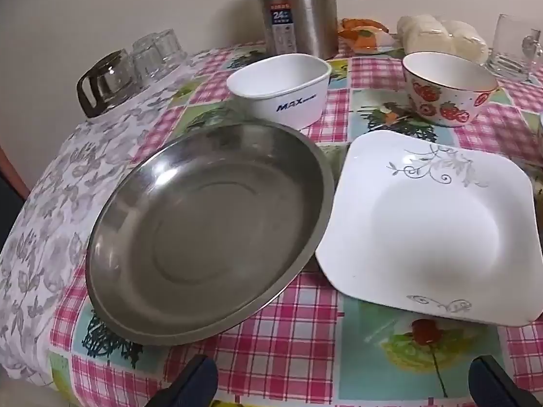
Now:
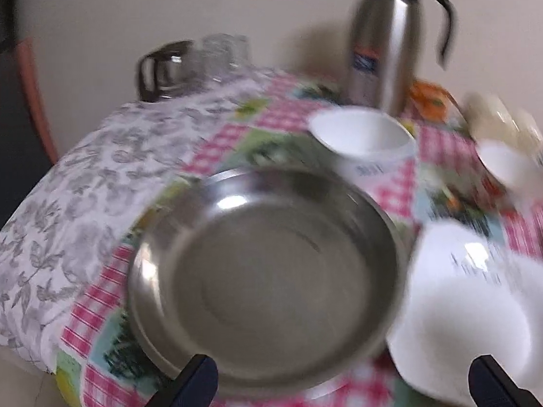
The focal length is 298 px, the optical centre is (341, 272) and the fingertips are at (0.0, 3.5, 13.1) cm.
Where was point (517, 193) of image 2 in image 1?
[454, 91]
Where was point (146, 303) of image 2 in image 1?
[105, 283]
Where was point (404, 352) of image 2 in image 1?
[347, 266]
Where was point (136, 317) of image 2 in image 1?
[97, 297]
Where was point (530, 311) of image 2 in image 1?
[491, 202]
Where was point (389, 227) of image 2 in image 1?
[311, 149]
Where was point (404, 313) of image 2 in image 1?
[336, 225]
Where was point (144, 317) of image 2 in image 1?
[104, 295]
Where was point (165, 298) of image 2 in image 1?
[122, 274]
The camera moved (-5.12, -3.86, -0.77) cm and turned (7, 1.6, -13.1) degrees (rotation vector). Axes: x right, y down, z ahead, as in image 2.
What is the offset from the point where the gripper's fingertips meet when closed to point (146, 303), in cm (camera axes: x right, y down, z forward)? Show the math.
Match in image 1: (105, 283)
Lens distortion: too large to triangulate
Estimated depth ≈ 19.6 cm
Right of the camera ≈ -15.2 cm
Down from the camera ≈ 2.4 cm
Offset = (right, down, depth) − fingertips = (-15.2, 2.4, 19.6) − (0.0, 3.5, 13.1) = (-15.2, -1.1, 6.5) cm
Between the fingers? no
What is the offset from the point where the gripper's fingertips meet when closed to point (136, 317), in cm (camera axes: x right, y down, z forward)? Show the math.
Match in image 1: (97, 297)
Lens distortion: too large to triangulate
Estimated depth ≈ 17.7 cm
Right of the camera ≈ -14.9 cm
Down from the camera ≈ 3.3 cm
Offset = (right, down, depth) − fingertips = (-14.9, 3.3, 17.7) − (0.0, 3.5, 13.1) = (-14.9, -0.2, 4.6) cm
Between the fingers? no
